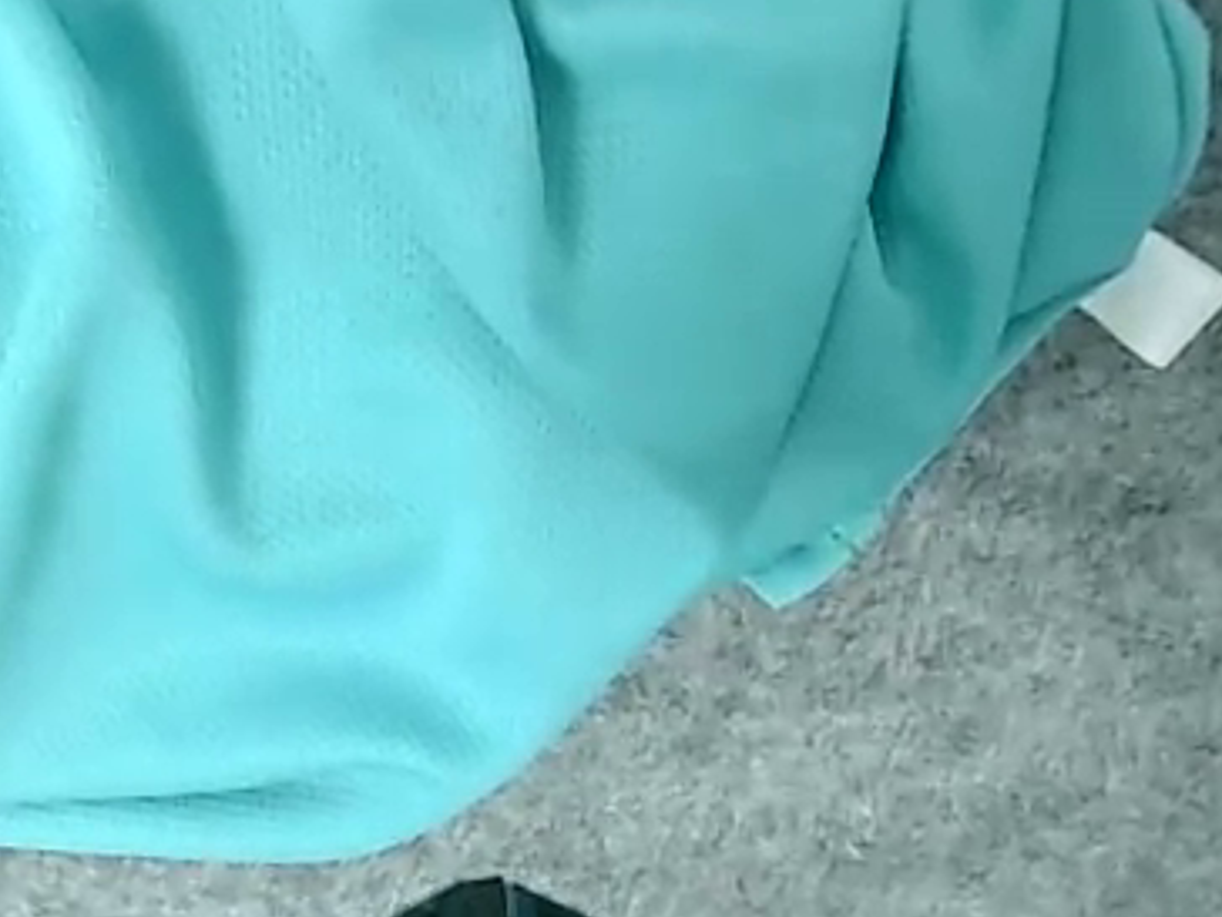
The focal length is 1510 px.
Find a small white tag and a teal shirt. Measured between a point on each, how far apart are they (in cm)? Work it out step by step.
Small white tag: at (1166, 293), depth ≈ 17.4 cm
Teal shirt: at (176, 334), depth ≈ 15.9 cm
Offset in the image plane ≈ 10.9 cm
Depth offset = 17.4 − 15.9 = 1.5 cm
Total distance = √(offset in the image plane² + depth offset²) = √(10.9² + 1.5²) = 11.0 cm
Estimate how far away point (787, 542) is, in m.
0.18
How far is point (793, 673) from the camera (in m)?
0.20
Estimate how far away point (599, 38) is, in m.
0.15
